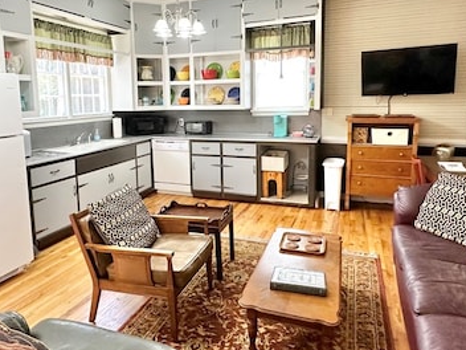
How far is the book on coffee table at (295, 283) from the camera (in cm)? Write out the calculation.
Edge pixels: (270, 278), (326, 285)
Real span ≈ 30.9 cm
Span in the image = √((326 - 270)² + (285 - 278)²) = 56 px
Focal length ≈ 360 px
Depth = focal length × real span / span in the image = 360 × 30.9 / 56 = 198.6 cm
